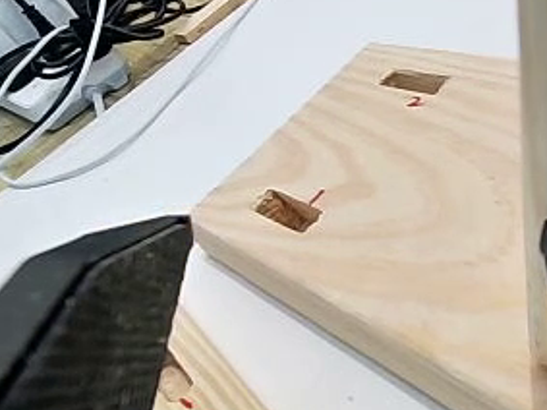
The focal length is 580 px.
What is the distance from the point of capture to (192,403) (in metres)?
0.218

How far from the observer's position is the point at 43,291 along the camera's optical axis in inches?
2.84

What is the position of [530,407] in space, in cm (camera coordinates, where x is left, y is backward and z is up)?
(-6.4, -13.7, -5.0)

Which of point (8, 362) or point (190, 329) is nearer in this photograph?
point (8, 362)

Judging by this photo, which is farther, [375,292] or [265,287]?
[265,287]

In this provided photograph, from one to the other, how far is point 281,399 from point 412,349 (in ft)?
0.199

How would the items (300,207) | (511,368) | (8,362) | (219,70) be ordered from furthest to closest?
(219,70)
(300,207)
(511,368)
(8,362)

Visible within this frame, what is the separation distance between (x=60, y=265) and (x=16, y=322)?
11mm

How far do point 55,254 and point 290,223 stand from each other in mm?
163

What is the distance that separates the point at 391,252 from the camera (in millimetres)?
198

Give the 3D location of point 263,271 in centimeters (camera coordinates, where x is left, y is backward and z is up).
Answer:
(0.3, -23.2, -2.6)

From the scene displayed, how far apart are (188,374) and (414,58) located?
0.182 meters

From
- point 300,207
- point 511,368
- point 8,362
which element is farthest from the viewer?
point 300,207

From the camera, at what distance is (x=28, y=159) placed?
49.9 centimetres

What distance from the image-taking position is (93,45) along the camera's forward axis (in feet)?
1.630

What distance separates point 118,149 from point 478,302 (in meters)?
0.319

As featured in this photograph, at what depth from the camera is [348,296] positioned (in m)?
0.193

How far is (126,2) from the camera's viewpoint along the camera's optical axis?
591 mm

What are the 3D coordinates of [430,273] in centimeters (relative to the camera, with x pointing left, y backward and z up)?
(-5.1, -18.3, -2.2)

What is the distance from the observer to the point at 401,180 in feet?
0.737

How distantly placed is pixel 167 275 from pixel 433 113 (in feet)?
0.601

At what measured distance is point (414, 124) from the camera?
247mm
